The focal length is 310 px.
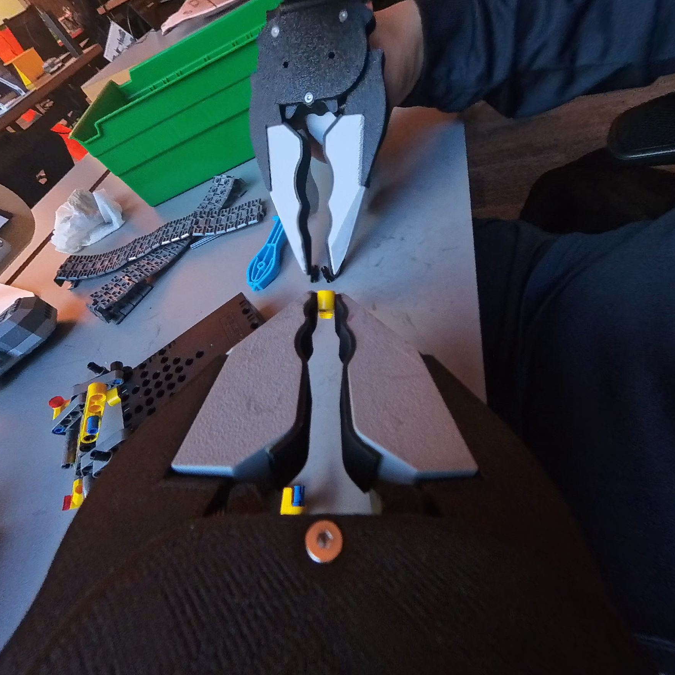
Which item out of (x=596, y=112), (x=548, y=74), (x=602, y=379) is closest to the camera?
(x=602, y=379)

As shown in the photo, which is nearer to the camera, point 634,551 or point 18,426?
point 634,551

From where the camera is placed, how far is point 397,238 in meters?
0.235

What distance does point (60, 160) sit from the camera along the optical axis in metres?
1.845

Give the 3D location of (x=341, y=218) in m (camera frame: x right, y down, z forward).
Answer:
(0.002, -0.082, 0.207)

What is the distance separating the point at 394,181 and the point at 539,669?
0.294m

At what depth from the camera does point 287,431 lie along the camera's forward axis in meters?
0.072

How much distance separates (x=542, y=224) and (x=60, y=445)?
0.754 m

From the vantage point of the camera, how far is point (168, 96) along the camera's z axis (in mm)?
301

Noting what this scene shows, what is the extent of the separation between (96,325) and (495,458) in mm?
356

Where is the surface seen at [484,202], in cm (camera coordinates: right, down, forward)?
(53.3, -49.7, 112.2)

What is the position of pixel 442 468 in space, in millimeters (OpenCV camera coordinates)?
(22, 27, 66)

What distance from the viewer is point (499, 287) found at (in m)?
0.276

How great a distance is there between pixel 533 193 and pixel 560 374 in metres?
0.594

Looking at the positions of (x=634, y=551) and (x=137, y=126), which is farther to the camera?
(x=137, y=126)

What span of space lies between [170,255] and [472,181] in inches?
49.05

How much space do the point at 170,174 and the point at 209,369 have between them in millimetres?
388

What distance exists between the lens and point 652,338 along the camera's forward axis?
0.465 feet

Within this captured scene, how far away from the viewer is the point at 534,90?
0.245m

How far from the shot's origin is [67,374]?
27.0 cm

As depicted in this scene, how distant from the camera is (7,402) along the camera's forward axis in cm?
27.6

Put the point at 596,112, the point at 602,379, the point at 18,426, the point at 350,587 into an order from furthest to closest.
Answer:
1. the point at 596,112
2. the point at 18,426
3. the point at 602,379
4. the point at 350,587

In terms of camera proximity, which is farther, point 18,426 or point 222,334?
point 18,426
